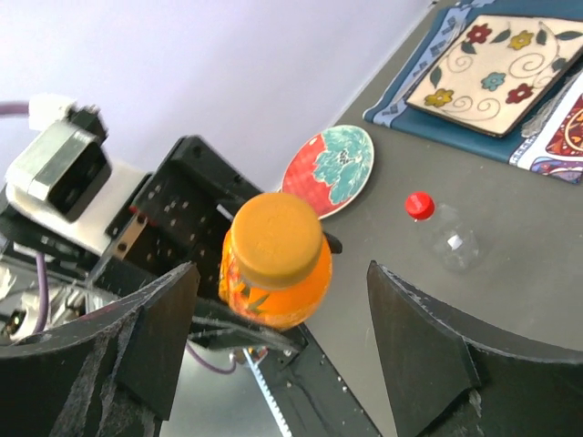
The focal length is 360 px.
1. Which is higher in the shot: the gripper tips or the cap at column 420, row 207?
the cap at column 420, row 207
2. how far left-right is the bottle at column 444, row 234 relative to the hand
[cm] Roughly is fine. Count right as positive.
+19
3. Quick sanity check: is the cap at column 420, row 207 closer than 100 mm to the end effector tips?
no
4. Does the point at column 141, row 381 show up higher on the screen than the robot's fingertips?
no
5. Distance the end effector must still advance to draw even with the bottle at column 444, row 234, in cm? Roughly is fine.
18
